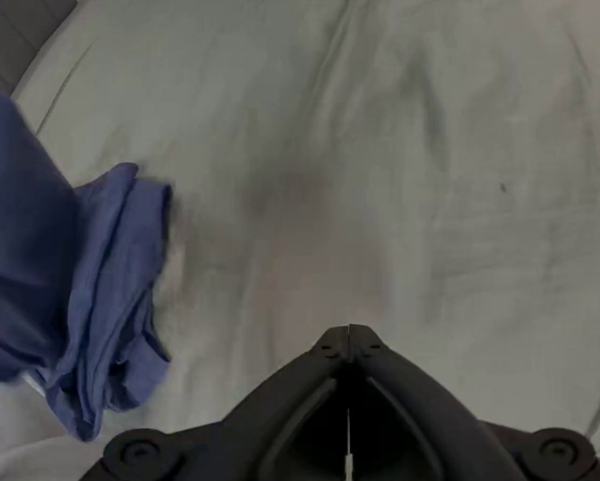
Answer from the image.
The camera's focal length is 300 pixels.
**Is the point at 502,218 less than 6 cm from the camera?**
no

**distance from the point at 531,162 to the point at 502,218?**
4.6 cm

**which is deeper the point at 162,416 or the point at 531,162**
the point at 162,416

**How far is the point at 171,265 from where the picture was taken?**
19.7 cm

**How far off is the point at 247,323 from whoever took this picture?**
17.1 cm

**Quick one: depth of the point at 536,212?**
13.7 cm

**Please tell me the depth of the point at 384,335 as seen from the camera.**
14.8 cm

